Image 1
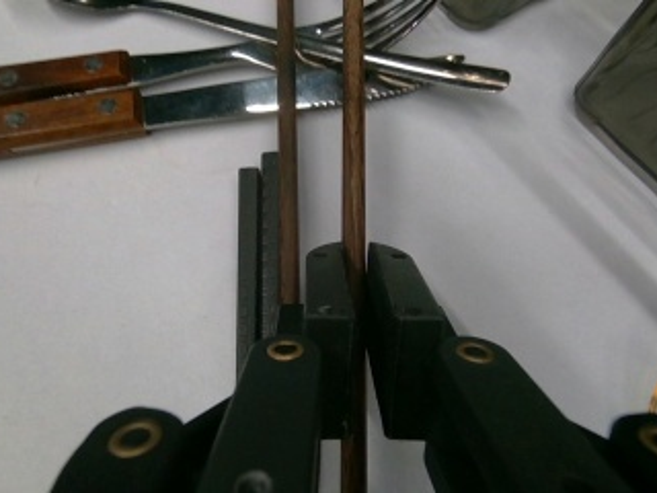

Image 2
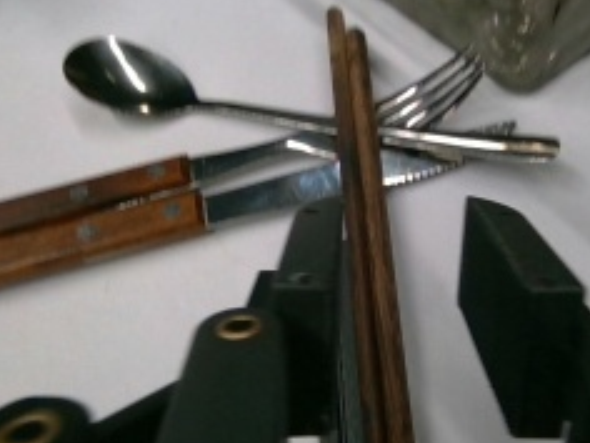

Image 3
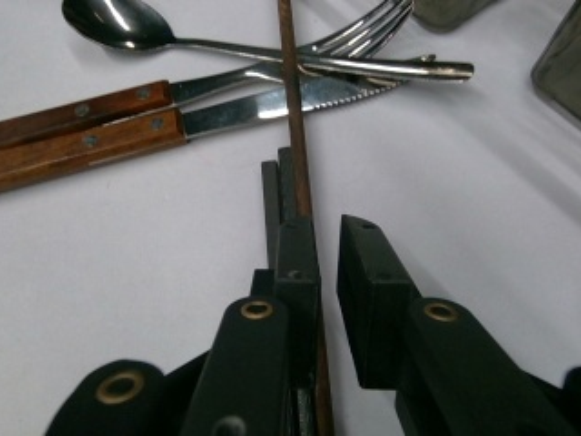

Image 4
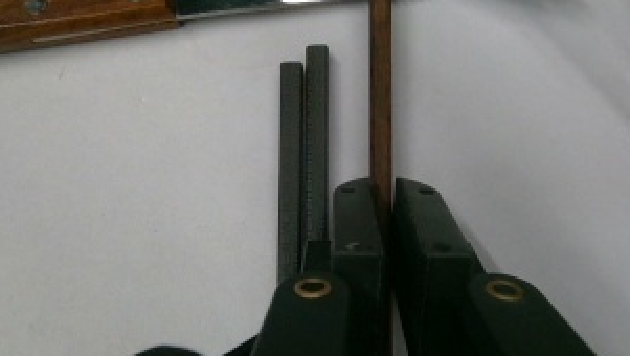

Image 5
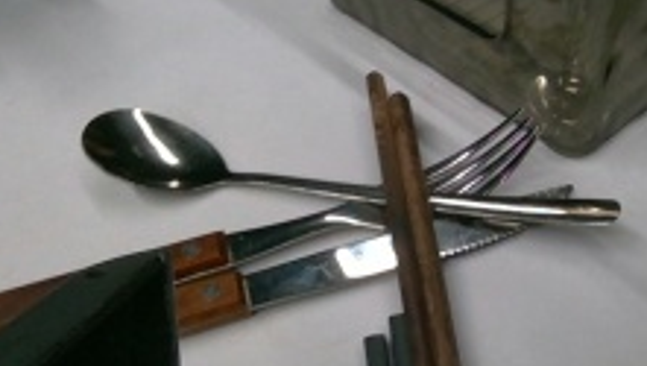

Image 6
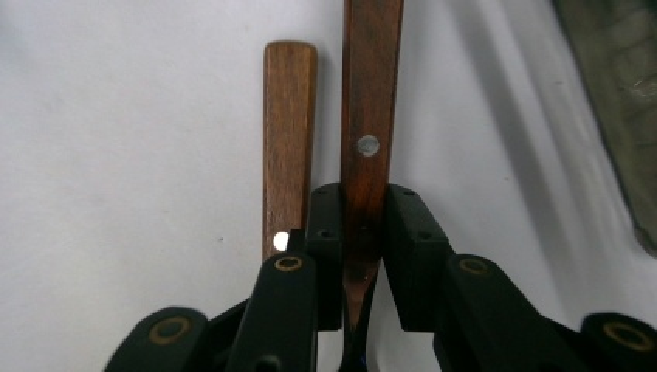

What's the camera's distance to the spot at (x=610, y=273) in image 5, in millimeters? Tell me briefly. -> Somewhere near 176 mm.
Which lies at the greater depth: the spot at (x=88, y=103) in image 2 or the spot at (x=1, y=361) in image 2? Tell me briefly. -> The spot at (x=88, y=103) in image 2 lies farther out.
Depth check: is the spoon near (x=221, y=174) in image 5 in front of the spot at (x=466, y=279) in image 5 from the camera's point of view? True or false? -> false
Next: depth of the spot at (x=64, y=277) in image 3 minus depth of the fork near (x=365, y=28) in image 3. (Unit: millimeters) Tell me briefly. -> Close to -24 mm.
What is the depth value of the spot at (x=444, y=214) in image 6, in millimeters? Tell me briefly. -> It's 112 mm away.
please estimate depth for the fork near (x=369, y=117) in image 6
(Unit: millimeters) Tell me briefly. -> The fork near (x=369, y=117) in image 6 sits about 83 mm away.
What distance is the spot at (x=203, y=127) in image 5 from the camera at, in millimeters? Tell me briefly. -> It's about 256 mm away.
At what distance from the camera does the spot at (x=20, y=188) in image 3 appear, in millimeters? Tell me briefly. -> 161 mm or so.
